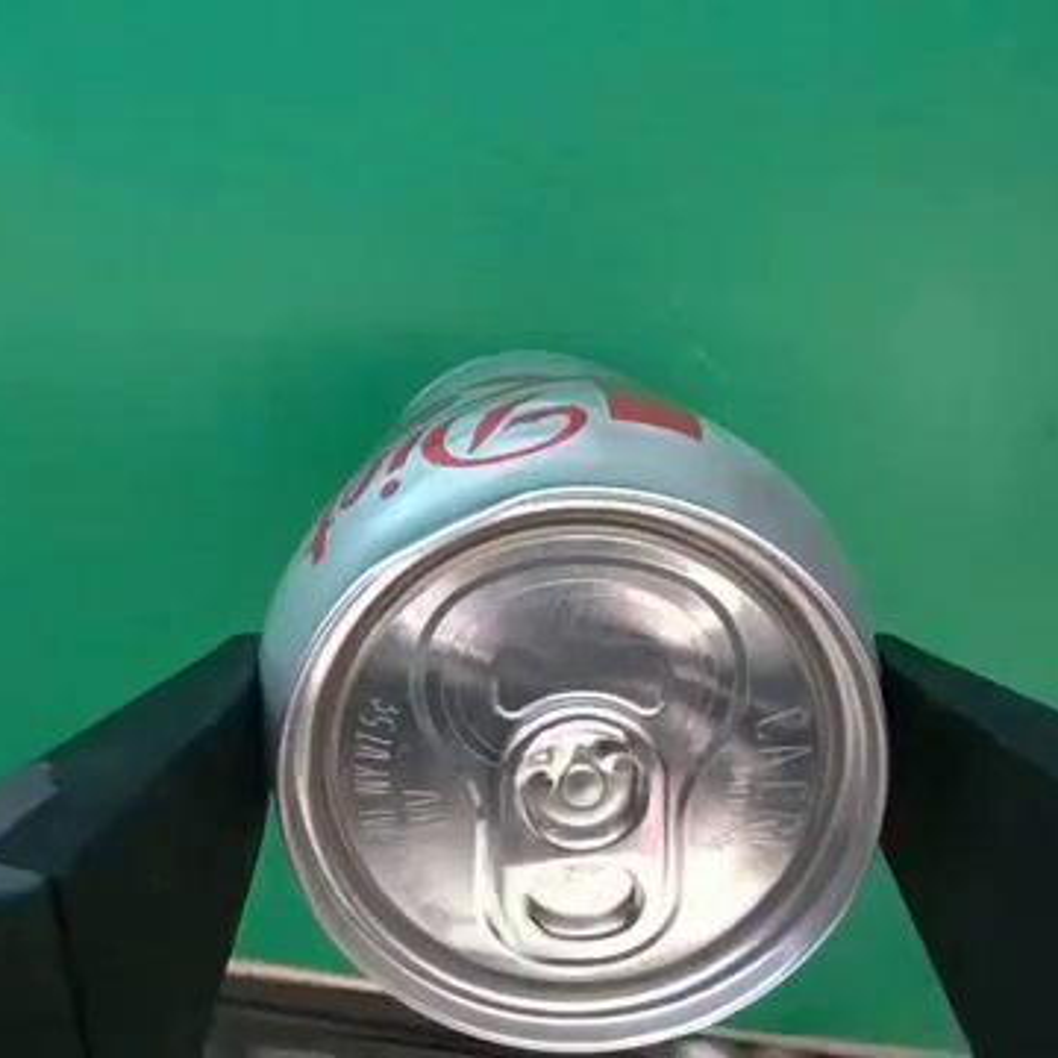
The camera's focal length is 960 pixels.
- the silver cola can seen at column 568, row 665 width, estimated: 2.5 inches
